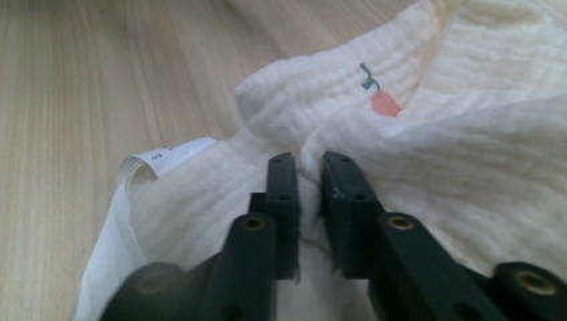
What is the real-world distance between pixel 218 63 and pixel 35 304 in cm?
12.5

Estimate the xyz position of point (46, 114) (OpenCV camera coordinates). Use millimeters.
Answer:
(-116, -22, 141)

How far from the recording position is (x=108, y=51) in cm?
16.3

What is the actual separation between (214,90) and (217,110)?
1.3 cm

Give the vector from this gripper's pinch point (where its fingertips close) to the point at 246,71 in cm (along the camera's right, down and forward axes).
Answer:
(-2.8, -5.2, 3.8)

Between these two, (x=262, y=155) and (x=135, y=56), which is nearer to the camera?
(x=262, y=155)

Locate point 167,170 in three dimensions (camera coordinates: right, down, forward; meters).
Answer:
(-0.040, 0.004, 0.102)

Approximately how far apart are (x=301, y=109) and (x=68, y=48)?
0.15 meters

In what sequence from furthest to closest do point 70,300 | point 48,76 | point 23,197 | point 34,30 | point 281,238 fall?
point 34,30, point 48,76, point 23,197, point 70,300, point 281,238

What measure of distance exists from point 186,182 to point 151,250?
0.078 ft

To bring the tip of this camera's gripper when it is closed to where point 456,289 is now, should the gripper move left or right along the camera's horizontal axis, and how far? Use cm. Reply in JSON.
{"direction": "right", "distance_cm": 1.9}

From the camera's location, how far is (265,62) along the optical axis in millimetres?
154

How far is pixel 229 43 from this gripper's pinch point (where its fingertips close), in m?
0.10

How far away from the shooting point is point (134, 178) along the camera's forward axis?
4.13 inches

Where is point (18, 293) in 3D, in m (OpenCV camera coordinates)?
(-0.091, 0.046, 0.100)

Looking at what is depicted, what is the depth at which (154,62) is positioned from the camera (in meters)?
0.16

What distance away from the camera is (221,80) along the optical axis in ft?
0.48

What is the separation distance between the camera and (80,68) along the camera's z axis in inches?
6.18

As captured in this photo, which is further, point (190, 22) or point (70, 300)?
point (190, 22)

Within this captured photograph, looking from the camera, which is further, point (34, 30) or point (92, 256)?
point (34, 30)

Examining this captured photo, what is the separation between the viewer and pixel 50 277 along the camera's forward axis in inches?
4.01

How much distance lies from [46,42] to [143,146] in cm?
10.8

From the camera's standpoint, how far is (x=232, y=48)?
0.525ft

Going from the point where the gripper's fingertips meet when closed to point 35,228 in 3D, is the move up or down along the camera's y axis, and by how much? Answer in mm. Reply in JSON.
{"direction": "down", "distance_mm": 20}

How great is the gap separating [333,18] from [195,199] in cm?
13.6

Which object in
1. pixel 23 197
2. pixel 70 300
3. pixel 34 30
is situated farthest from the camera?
pixel 34 30

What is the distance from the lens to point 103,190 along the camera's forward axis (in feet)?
0.39
